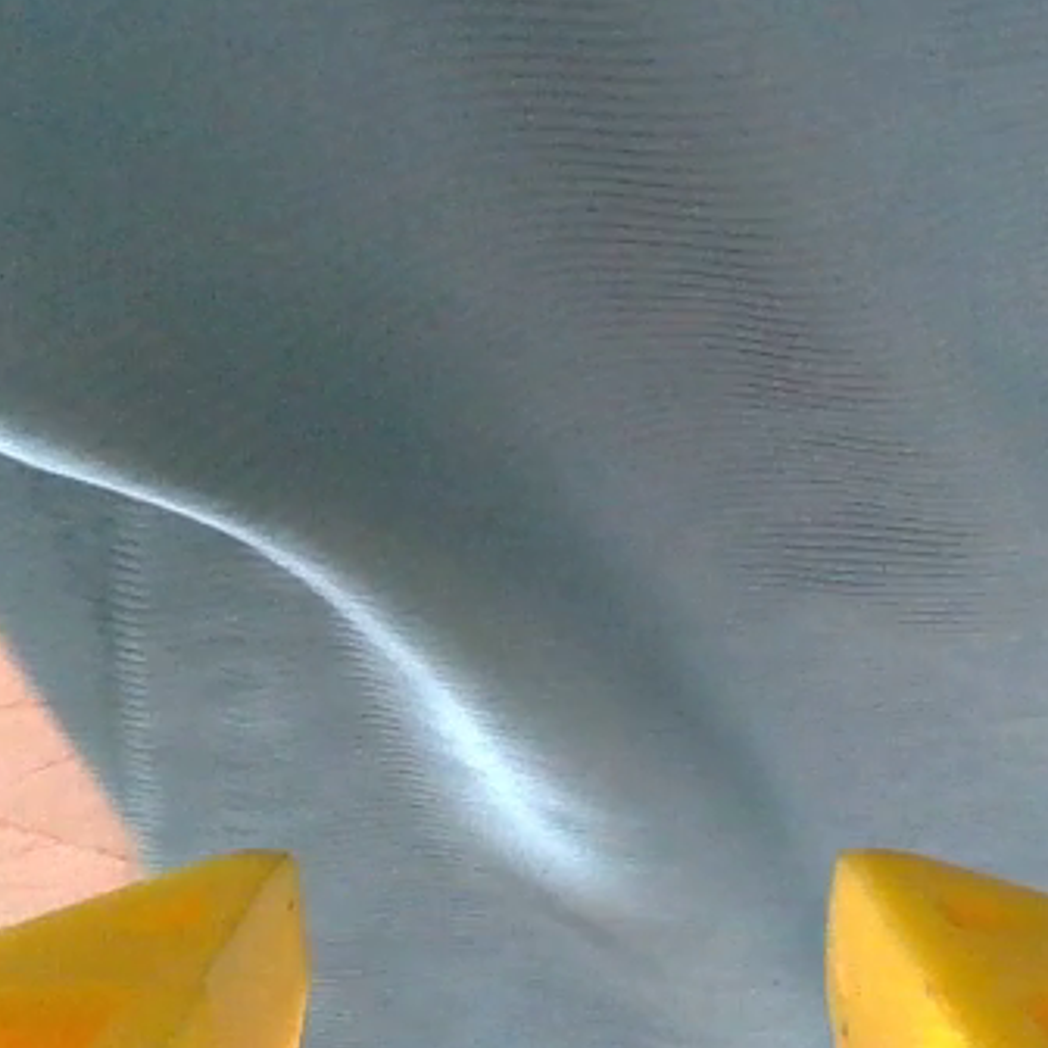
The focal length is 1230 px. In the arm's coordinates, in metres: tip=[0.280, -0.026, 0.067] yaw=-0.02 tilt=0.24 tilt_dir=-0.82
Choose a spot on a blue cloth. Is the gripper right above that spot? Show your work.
Blue cloth: at (631, 310)
Spot straight below the gripper: (482, 505)
Error right in the picture ≈ 0.016 m
Error up in the picture ≈ 0.023 m
Picture right, in the arm's axes = (cos(yaw), sin(yaw)) = (cos(-0.02), sin(-0.02)) = (1.000, -0.020)
Picture up, in the arm's axes = (-sin(yaw), cos(yaw)) = (0.020, 1.000)
Move = error right × picture right + error up × picture up = 0.016 × (1.000, -0.020) + 0.023 × (0.020, 1.000) = (0.016, 0.023) m
New position = tip + move = (0.280, -0.026) + (0.016, 0.023) = (0.296, -0.003) m
Length of the move = √(0.016² + 0.023²) = 0.028 m
Lined up (within 0.02 m)? 0.028 ≥ 0.02, so no
